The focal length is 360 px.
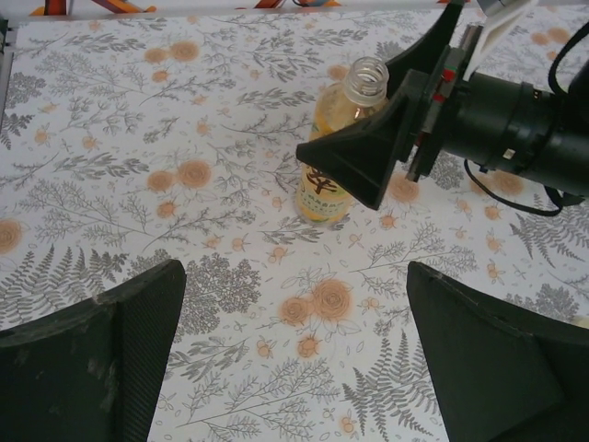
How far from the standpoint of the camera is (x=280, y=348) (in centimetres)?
37.1

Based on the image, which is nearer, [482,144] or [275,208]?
[482,144]

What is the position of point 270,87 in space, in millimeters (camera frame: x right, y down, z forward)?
(-29, -188, 502)

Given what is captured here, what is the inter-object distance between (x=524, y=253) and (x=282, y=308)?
303 mm

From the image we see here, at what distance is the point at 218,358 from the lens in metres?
0.362

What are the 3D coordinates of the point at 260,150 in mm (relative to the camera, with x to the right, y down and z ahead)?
(-38, -91, 461)

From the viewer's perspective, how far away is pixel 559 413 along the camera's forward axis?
0.066 meters

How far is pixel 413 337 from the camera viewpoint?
1.270 feet

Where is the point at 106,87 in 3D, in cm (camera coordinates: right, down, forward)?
(-24.8, -18.1, 47.9)

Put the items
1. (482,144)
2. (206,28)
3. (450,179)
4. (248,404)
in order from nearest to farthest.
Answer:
(482,144)
(248,404)
(450,179)
(206,28)

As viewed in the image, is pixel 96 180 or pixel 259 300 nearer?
pixel 259 300

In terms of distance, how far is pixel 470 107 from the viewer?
23.0cm

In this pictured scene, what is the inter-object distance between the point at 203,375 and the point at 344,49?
1.588 feet

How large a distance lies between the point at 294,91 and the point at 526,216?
34.7 centimetres

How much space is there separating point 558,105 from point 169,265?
248 mm

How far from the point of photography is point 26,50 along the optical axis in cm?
49.2

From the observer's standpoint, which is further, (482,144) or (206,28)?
(206,28)

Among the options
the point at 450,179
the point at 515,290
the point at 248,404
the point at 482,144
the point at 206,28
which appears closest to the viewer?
the point at 482,144

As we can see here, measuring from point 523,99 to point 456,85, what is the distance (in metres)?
0.051

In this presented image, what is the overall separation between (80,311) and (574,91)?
26.1 cm

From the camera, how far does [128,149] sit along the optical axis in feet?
1.460

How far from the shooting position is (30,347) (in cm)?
6.3

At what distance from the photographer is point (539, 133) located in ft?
0.732
